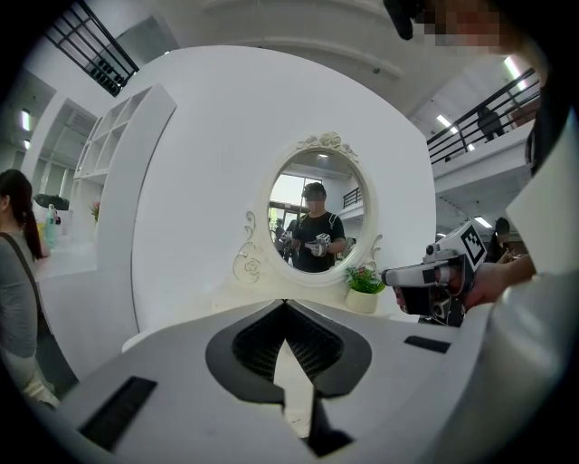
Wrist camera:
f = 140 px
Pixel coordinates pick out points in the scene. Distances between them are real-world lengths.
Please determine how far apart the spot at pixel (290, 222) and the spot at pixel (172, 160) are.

About 0.754m

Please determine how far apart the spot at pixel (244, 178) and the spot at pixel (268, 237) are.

About 0.284m

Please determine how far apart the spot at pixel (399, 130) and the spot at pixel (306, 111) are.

About 0.622m

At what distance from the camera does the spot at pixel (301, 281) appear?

About 0.551m

